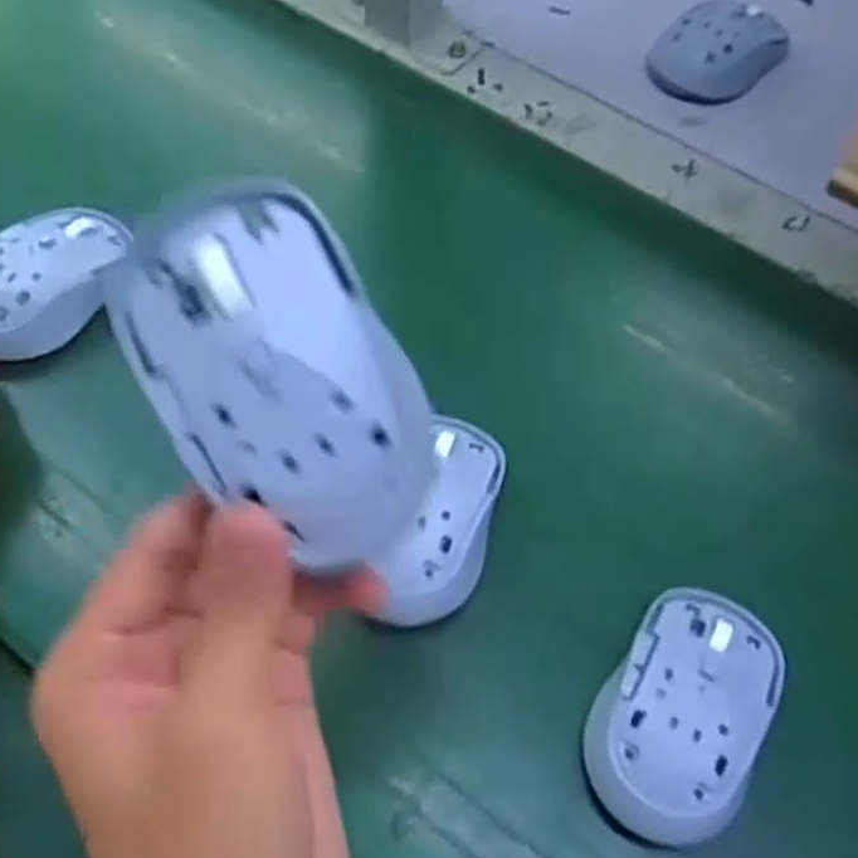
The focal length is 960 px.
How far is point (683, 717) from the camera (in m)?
0.368
